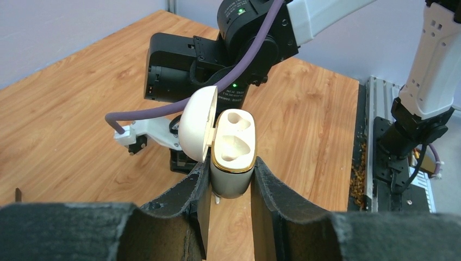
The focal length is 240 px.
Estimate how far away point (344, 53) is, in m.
0.732
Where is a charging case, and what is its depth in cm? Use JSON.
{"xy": [229, 138], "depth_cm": 12.1}
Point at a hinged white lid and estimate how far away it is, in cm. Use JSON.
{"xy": [195, 130], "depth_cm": 10.9}
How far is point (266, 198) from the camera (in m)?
0.086
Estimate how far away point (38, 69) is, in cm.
52.2
